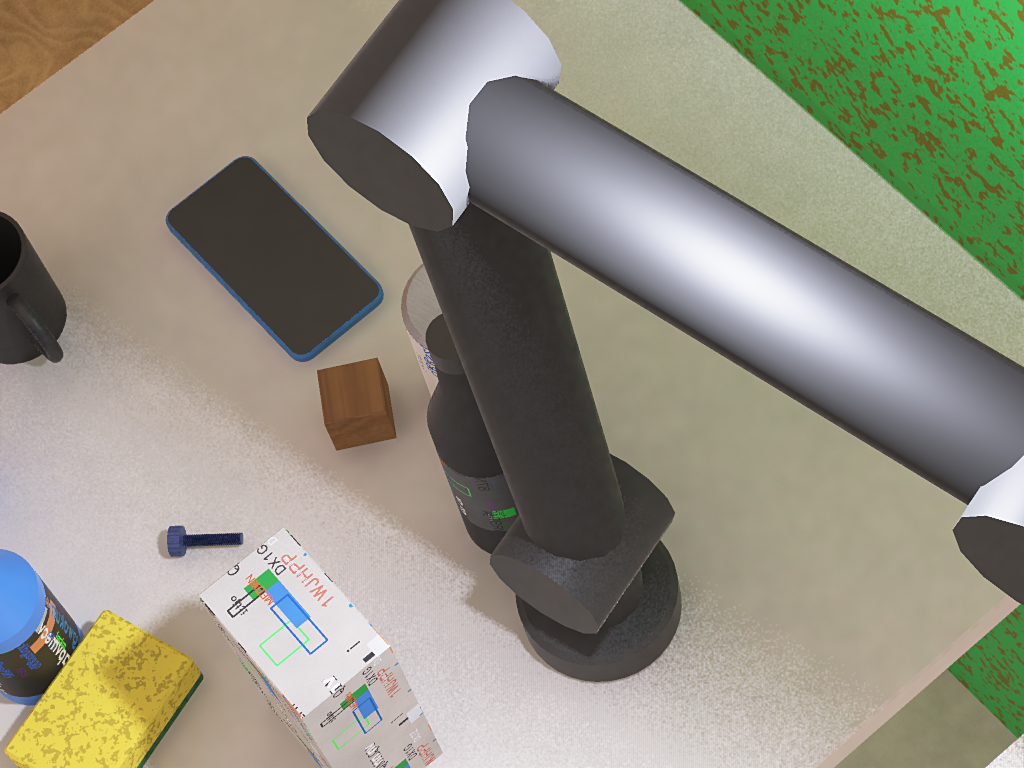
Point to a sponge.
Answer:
(107, 701)

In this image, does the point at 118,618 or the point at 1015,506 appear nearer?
the point at 1015,506

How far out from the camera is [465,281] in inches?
43.51

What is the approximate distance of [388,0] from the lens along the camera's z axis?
1728 millimetres

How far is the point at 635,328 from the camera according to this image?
158.3 cm

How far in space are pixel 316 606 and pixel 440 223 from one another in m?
0.367

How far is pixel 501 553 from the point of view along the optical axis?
1.379 metres

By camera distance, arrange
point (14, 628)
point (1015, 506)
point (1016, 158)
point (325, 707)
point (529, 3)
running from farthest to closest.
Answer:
point (529, 3)
point (1016, 158)
point (14, 628)
point (325, 707)
point (1015, 506)

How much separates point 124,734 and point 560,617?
0.273m

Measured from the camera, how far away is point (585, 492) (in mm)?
1302

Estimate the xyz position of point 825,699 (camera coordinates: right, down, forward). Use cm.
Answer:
(18.3, 18.4, 145.3)

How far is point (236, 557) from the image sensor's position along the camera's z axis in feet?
5.077

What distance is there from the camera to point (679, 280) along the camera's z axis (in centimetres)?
97.4

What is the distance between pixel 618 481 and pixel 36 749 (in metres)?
0.388

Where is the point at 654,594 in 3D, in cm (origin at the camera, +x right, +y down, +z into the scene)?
(8.3, 12.3, 146.0)

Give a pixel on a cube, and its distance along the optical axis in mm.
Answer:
[356, 404], 1541 mm

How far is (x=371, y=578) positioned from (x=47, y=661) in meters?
0.201

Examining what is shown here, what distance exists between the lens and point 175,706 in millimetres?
1494

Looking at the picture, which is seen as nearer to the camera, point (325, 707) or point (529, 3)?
point (325, 707)
